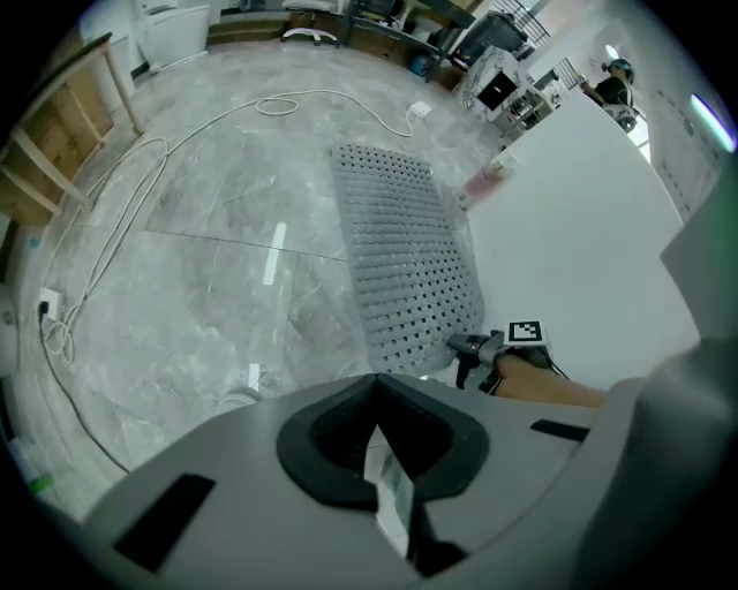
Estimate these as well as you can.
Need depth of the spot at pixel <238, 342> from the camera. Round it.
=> The spot at pixel <238, 342> sits about 11 inches away.
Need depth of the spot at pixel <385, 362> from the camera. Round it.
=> The spot at pixel <385, 362> sits about 14 inches away.
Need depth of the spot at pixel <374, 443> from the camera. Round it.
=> The spot at pixel <374, 443> sits about 13 inches away.
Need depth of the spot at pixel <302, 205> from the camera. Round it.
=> The spot at pixel <302, 205> sits about 14 inches away.
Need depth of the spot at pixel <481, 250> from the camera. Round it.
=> The spot at pixel <481, 250> sits about 21 inches away.
